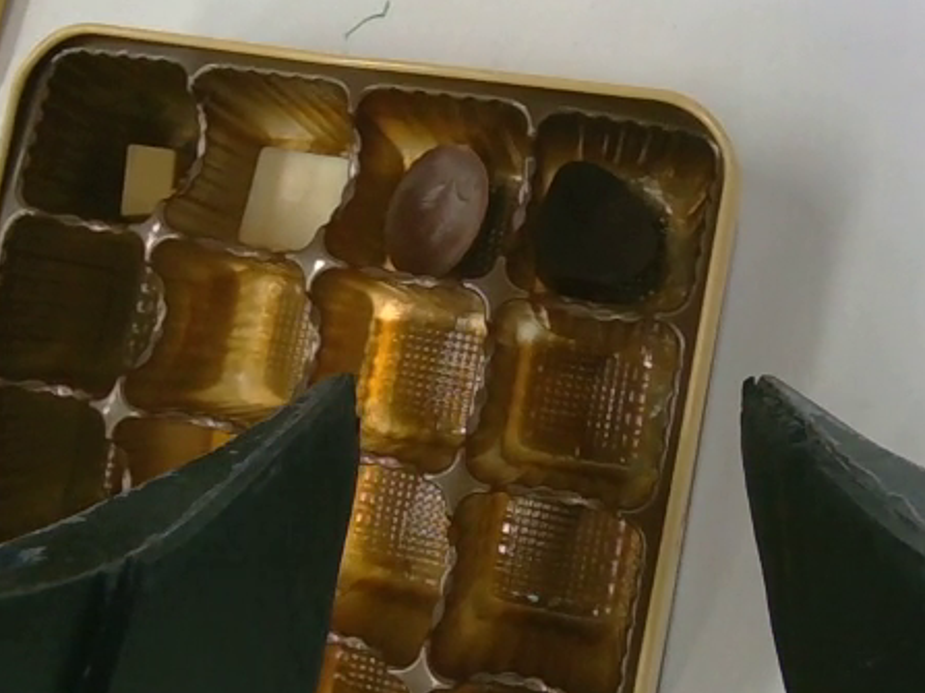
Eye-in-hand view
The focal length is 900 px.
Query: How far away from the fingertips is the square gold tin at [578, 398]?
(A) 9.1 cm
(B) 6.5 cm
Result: A
